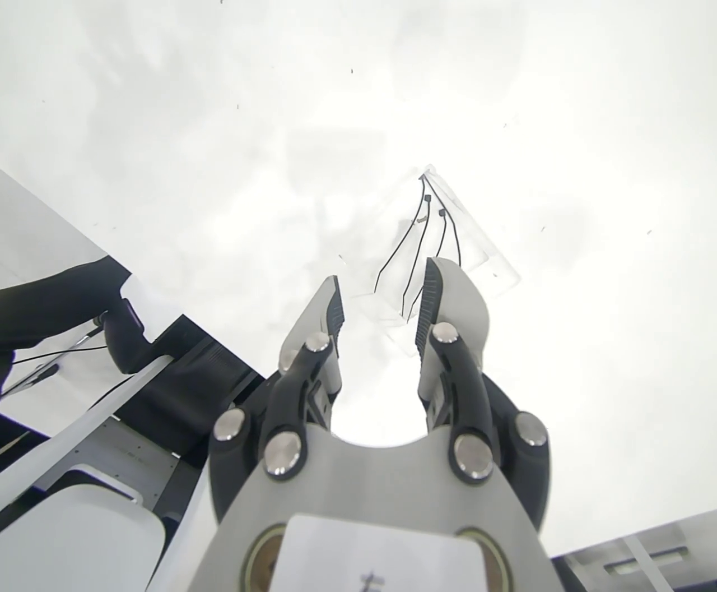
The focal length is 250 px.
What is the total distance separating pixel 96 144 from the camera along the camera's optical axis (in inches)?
6.71

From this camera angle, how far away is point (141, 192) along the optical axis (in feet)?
0.597

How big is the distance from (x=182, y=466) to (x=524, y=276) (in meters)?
0.816

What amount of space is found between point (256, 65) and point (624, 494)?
1.855ft

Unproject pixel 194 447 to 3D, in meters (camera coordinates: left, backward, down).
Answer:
(0.444, -0.599, 0.408)

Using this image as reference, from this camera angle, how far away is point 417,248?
0.194 m

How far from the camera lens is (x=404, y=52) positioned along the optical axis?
0.148 meters

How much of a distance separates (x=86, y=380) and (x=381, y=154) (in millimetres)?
1755

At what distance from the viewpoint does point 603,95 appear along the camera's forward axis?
0.504 ft

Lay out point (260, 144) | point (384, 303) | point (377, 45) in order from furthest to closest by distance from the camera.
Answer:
1. point (384, 303)
2. point (260, 144)
3. point (377, 45)

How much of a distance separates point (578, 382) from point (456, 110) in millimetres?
264

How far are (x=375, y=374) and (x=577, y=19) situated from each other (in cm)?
28.6

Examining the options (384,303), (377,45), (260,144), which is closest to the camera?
(377,45)

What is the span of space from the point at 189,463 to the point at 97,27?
0.792 m

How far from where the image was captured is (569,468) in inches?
11.34

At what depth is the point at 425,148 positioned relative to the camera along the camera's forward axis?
0.167 meters

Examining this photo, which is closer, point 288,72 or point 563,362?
point 288,72

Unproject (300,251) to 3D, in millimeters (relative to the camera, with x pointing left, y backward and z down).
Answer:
(63, -197, -20)

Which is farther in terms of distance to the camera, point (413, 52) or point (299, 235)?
point (299, 235)

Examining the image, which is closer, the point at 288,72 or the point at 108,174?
the point at 288,72

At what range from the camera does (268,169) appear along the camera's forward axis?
174 millimetres

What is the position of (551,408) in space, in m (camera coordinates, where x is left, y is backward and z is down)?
(-0.175, -0.254, 0.134)

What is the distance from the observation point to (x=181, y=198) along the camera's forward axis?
7.20 inches
